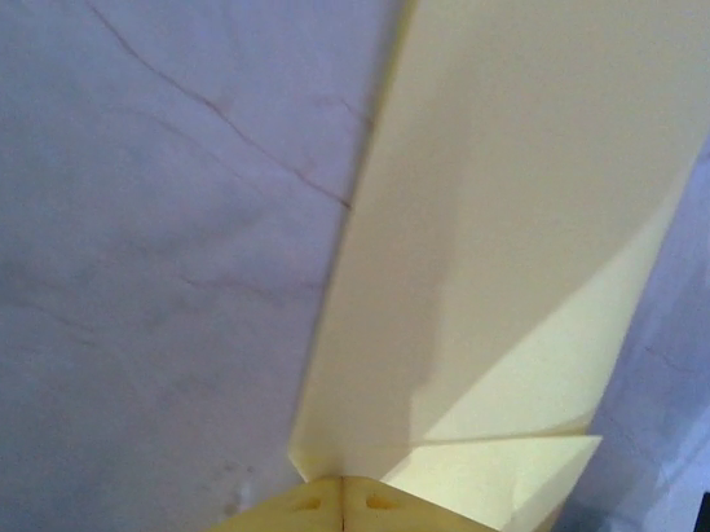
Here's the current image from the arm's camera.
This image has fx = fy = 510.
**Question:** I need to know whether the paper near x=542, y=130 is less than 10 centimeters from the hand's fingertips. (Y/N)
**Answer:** Y.

